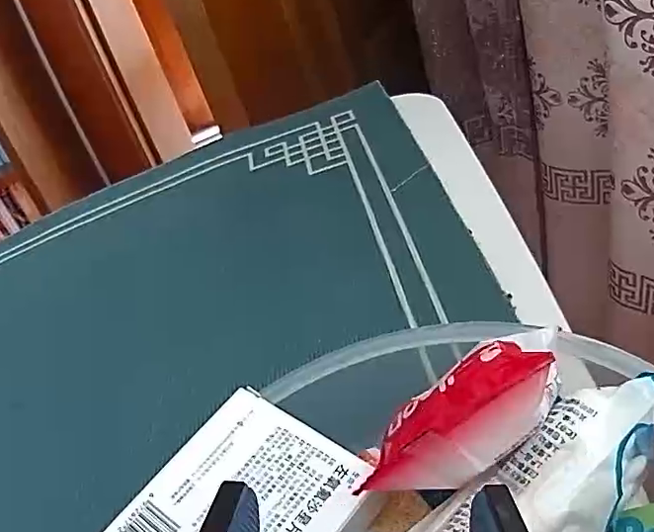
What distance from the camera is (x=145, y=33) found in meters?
1.450

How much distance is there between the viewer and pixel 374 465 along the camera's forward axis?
0.183m

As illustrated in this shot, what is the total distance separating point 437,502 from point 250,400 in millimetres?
74

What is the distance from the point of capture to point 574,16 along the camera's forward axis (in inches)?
21.76

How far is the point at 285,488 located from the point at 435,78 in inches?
28.15

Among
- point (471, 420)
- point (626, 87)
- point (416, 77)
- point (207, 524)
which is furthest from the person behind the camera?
point (416, 77)

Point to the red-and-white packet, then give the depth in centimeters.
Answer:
(472,414), 15.7 centimeters

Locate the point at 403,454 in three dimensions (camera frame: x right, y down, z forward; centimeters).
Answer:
(2.1, 5.2, 16.3)

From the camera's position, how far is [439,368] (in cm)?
23.0

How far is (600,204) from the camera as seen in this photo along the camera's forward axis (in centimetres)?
66.8

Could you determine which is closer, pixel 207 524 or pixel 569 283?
pixel 207 524

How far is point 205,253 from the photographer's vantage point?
0.378 meters

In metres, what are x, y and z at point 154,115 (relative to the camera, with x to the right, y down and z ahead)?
(-0.430, -0.383, 1.451)

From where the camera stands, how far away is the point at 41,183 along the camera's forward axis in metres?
1.207

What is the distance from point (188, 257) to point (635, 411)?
0.946ft

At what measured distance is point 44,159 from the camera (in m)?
1.228

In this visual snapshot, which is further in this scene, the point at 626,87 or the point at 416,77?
the point at 416,77

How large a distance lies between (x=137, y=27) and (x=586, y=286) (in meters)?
1.234
